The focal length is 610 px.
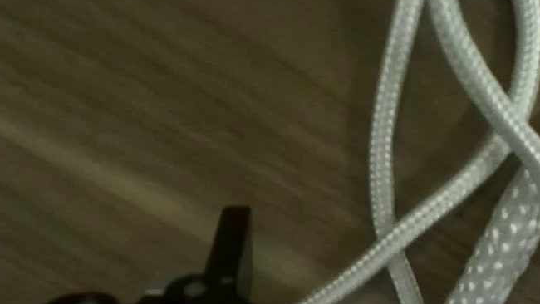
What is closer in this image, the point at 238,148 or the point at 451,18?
the point at 451,18

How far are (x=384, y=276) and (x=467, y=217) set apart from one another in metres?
0.03

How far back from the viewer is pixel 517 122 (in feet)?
0.48

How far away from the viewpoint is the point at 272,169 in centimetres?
16.5

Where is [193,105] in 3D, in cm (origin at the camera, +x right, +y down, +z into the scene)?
(-2.0, -1.2, 15.9)

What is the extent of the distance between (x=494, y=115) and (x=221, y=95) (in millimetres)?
68

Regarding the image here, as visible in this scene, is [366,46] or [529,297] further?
[529,297]

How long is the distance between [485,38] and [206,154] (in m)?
0.08

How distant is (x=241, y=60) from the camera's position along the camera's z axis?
0.506ft

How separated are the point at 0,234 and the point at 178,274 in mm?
51

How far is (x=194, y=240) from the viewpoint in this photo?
174 mm

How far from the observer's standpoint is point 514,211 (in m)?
0.16

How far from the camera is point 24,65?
0.16 m

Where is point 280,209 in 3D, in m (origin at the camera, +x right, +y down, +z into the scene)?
(0.003, 0.016, 0.169)

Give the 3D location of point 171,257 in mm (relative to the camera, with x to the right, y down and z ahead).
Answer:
(-28, 30, 176)

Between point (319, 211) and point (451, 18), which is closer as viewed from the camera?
point (451, 18)

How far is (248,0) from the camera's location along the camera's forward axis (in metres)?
0.15

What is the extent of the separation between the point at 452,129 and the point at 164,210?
0.08 m

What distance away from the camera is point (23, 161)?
16.9 centimetres

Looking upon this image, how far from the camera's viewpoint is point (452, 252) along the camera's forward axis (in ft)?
0.56
